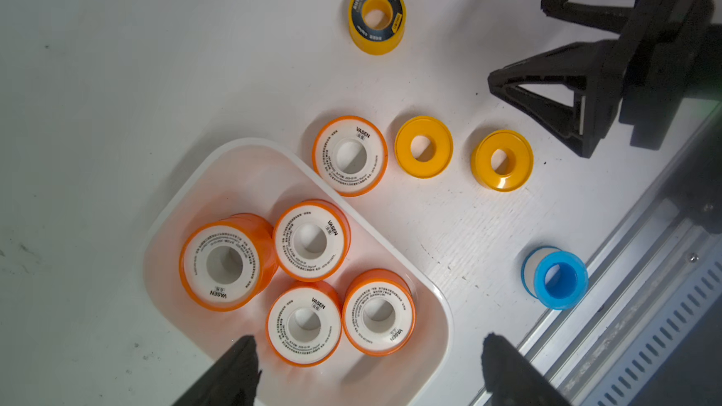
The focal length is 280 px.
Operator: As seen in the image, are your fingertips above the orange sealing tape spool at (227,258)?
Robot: No.
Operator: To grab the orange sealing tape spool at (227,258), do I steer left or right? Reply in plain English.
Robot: Left, I think.
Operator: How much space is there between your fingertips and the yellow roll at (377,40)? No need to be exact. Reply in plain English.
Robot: I estimate 25 cm.
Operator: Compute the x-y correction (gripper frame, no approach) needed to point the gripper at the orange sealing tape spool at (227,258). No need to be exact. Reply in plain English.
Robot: Move 14 cm to the left and 7 cm down.
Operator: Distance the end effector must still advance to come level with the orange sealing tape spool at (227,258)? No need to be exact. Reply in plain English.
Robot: 13 cm.
